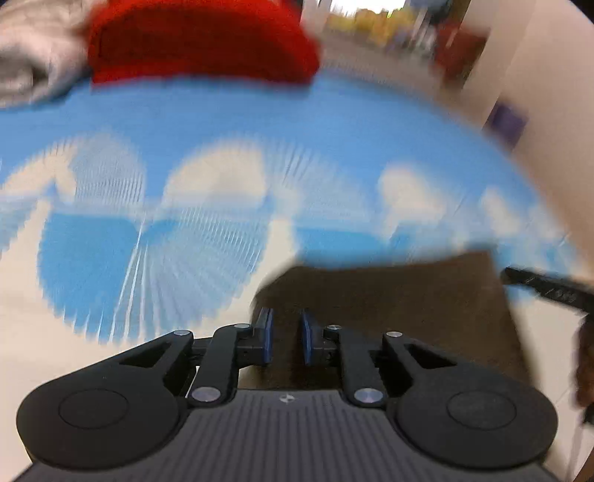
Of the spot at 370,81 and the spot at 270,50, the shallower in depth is the spot at 270,50.
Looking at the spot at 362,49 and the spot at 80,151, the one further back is the spot at 362,49.
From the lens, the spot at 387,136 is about 580 millimetres away.
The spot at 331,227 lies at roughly 336 millimetres from the camera.
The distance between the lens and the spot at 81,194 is 272 millimetres.
